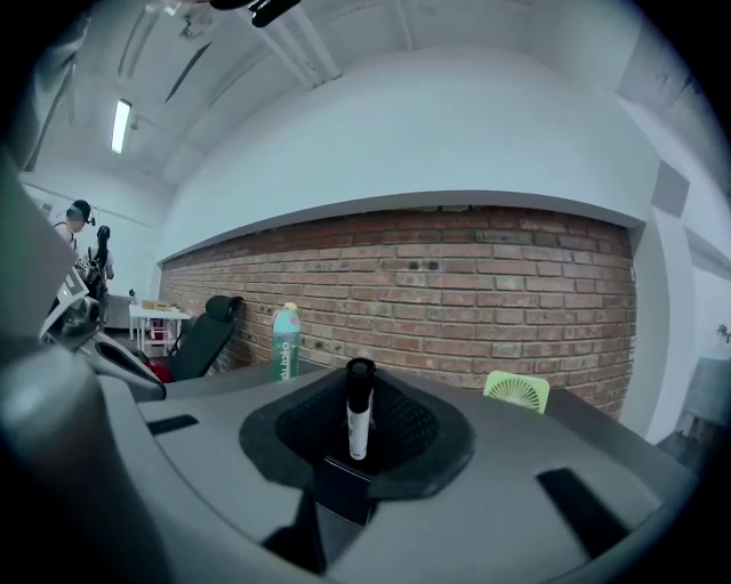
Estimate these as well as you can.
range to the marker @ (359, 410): 105 mm.
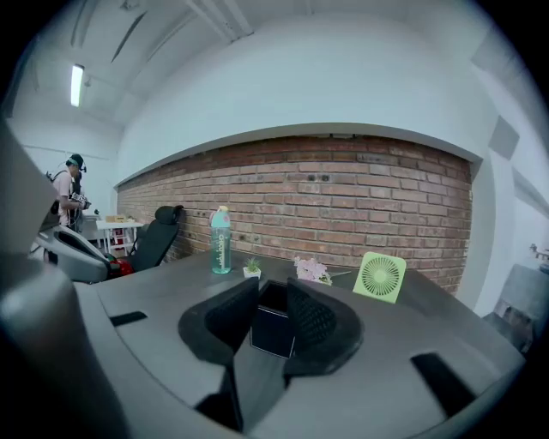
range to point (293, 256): 686 mm.
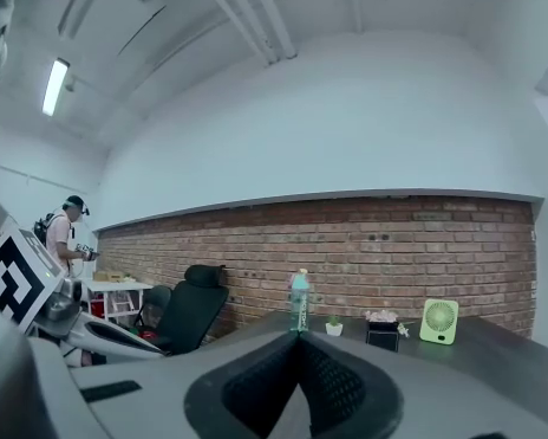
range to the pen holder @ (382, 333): 356 mm.
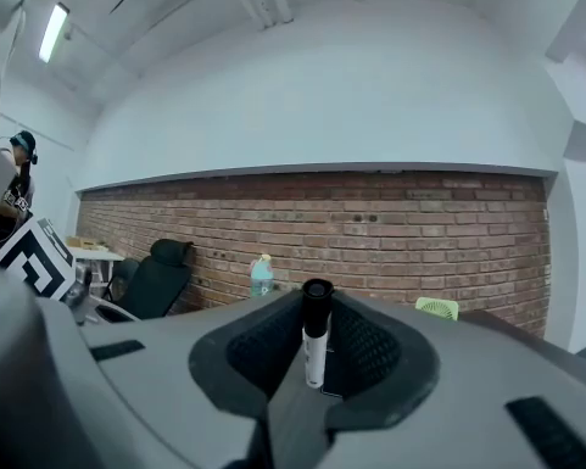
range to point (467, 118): 521 mm.
